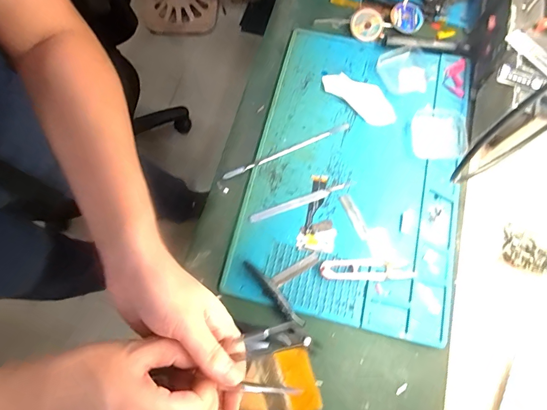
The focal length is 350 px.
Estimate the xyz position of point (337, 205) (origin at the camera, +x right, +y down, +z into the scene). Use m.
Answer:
(0.076, 0.000, 0.418)

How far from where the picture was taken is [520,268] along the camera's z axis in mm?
387

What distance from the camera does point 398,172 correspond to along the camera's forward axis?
428 millimetres

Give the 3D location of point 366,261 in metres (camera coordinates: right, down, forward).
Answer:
(0.105, 0.063, 0.392)

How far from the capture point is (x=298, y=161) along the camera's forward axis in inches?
17.20

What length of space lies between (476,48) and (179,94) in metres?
1.17

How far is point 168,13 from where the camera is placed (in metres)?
1.41

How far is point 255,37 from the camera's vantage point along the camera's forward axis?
142.8cm

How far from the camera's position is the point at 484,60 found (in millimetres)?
457

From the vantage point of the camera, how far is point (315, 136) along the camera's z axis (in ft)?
1.47

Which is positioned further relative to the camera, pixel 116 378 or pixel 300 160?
pixel 300 160

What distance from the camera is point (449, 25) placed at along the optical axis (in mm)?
501

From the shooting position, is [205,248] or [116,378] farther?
[205,248]

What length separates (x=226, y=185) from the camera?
42.9cm

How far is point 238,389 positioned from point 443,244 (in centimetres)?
27.1

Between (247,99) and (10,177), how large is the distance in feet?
1.15

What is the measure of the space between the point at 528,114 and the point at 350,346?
1.010ft

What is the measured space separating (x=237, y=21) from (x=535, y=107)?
52.77 inches

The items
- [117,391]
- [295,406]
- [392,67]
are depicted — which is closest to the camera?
[117,391]

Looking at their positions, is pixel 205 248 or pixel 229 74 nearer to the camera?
pixel 205 248

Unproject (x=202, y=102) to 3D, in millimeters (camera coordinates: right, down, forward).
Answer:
(-286, -413, 1411)

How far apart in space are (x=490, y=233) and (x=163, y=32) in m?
1.45

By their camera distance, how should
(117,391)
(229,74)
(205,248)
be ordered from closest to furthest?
(117,391)
(205,248)
(229,74)
